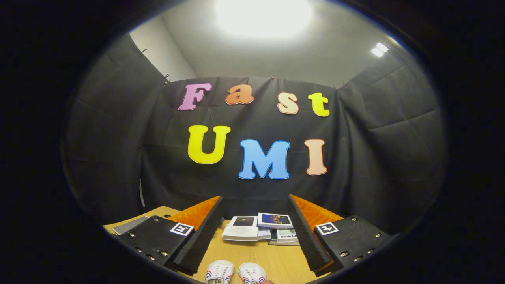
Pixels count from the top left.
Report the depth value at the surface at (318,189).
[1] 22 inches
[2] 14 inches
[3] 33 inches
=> [3] 33 inches
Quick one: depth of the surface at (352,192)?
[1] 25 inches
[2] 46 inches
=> [1] 25 inches
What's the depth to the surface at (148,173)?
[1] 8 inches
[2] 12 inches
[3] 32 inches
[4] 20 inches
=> [3] 32 inches
